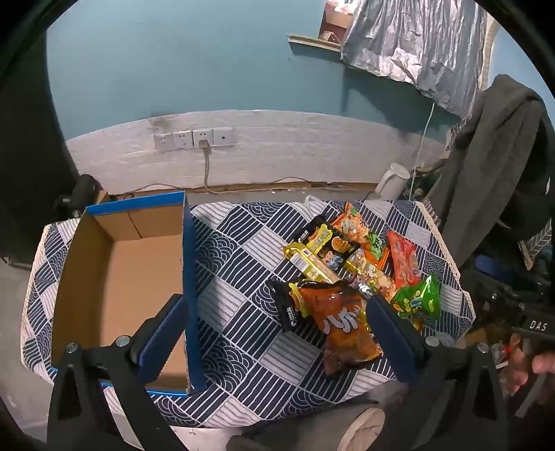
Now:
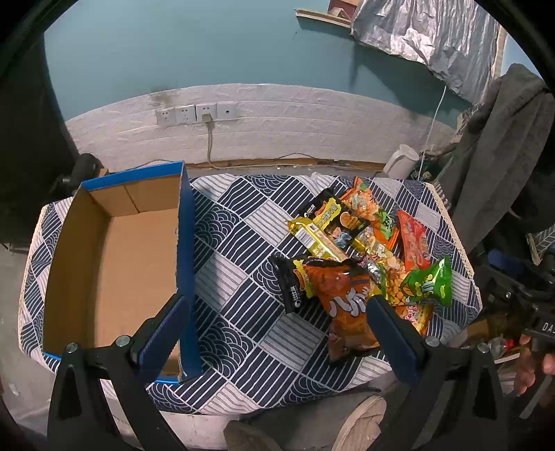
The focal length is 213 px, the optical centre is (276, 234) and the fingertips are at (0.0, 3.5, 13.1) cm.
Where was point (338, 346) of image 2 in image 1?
[333, 361]
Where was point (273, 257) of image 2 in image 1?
[270, 281]
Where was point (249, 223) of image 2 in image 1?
[247, 249]
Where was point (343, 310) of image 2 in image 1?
[336, 327]
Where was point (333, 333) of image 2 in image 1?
[328, 349]
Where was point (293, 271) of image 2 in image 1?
[289, 293]
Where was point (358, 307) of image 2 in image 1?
[349, 324]
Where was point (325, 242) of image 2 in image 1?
[319, 265]
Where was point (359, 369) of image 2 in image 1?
[354, 382]
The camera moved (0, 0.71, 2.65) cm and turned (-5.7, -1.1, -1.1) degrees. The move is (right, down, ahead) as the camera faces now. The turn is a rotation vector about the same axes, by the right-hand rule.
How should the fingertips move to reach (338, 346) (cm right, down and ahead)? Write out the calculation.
In image 1: (333, 361)
Lens distortion: too large to triangulate
Depth by eye ≈ 25.2 cm
Right of the camera ≈ 8.5 cm
Down from the camera ≈ 15.2 cm
Offset = (right, down, depth) − fingertips = (8.5, 15.2, 25.2) − (0.0, 3.5, 13.1) = (8.5, 11.7, 12.1) cm
Would the fingertips close on that exact spot? no
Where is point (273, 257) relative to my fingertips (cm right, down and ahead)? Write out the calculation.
In image 1: (270, 281)
Lens distortion: small
Corrected for the turn = (270, 281) rotated by (5.7, 1.1, 1.1) degrees = (273, 259)
Shift in y = 259 − 257 = 2 px, too small to triangulate
Depth by eye ≈ 32.5 cm
Right of the camera = (x − centre x) × depth ÷ focal length = (273 − 276) × 32.5 ÷ 213 = -0.5 cm
Down from the camera = (y − centre y) × depth ÷ focal length = (257 − 234) × 32.5 ÷ 213 = 3.5 cm
Offset = (right, down, depth) − fingertips = (-0.5, 3.5, 32.5) − (0.0, 3.5, 13.1) = (-0.5, 0.0, 19.4) cm
Would the fingertips close on that exact spot? no
